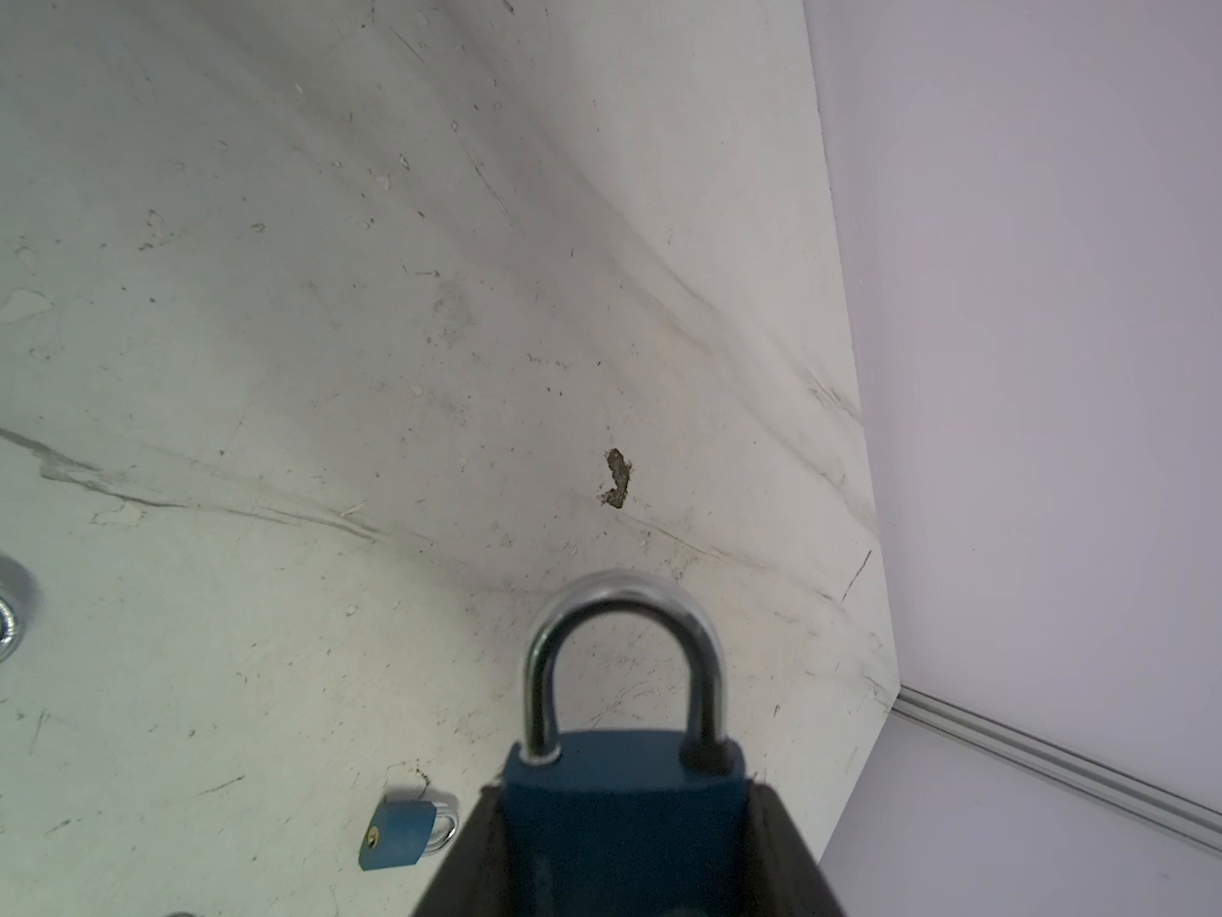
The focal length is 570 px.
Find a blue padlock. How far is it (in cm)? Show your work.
Location: (624, 805)
Edge pixels: (504, 778), (746, 788)
Span in the image = √((746 - 504)² + (788 - 778)²) = 242 px
Actual span ≈ 3.7 cm
Depth = focal length · actual span / span in the image = 570 · 3.7 / 242 = 8.7 cm
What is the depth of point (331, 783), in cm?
22.9
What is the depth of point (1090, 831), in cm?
64.2
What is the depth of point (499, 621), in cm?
27.4
